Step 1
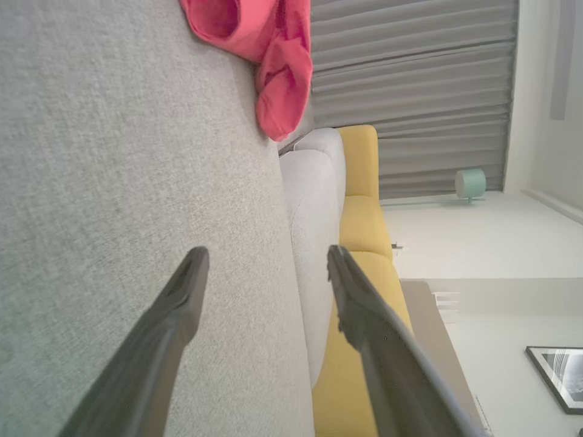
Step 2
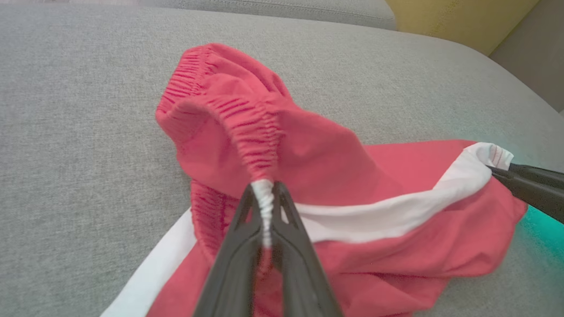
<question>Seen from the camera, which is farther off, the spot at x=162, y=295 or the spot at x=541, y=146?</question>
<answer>The spot at x=541, y=146</answer>
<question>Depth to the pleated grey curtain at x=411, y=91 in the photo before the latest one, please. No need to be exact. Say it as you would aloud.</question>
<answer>Three hundred forty-eight centimetres</answer>
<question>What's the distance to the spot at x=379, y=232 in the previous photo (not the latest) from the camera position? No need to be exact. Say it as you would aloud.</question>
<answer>Two hundred six centimetres</answer>
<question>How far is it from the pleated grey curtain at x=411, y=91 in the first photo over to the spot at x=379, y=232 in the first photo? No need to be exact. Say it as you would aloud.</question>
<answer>Two hundred twenty-one centimetres</answer>
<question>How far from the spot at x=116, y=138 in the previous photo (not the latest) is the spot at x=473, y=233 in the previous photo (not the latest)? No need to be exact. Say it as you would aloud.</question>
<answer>Two hundred ninety-eight centimetres</answer>
